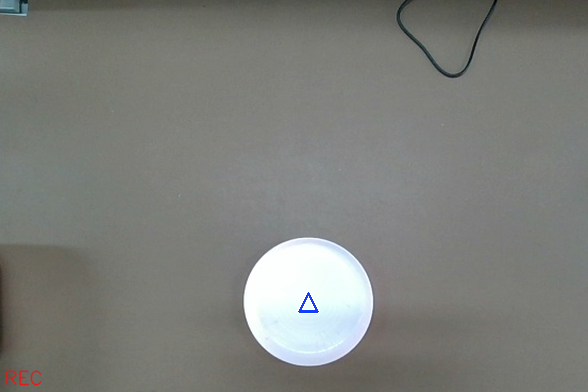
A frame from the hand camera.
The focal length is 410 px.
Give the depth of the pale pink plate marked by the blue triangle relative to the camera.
60.0cm
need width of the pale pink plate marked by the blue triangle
18.7cm
